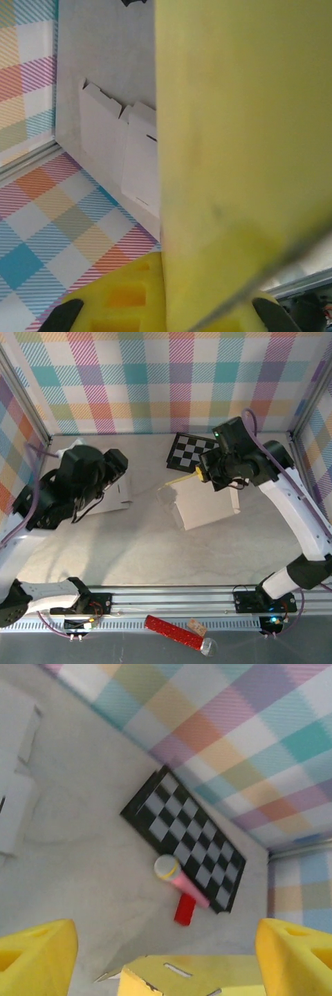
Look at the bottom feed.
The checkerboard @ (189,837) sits 0.641 meters from the camera.
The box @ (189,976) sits 0.245 meters from the camera.
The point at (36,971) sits 0.066 meters from the camera.
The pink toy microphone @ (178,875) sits 0.584 meters from the camera.
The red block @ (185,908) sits 0.600 meters from the camera.
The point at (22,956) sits 0.066 meters from the camera.
